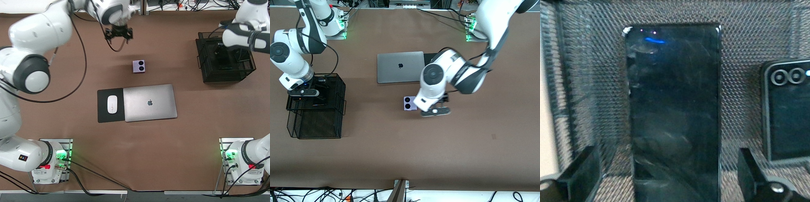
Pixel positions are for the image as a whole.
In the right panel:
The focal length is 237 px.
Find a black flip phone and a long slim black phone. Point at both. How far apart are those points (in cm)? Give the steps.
Black flip phone: at (809, 110), depth ≈ 18.3 cm
Long slim black phone: at (672, 110), depth ≈ 17.7 cm
Difference in the image plane ≈ 10.6 cm
Depth difference = 18.3 − 17.7 = 0.6 cm
Total distance = √(difference in the image plane² + depth difference²) = √(10.6² + 0.6²) = 10.6 cm
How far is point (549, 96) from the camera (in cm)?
17.5
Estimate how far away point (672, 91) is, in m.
0.17
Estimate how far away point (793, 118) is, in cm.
18.3
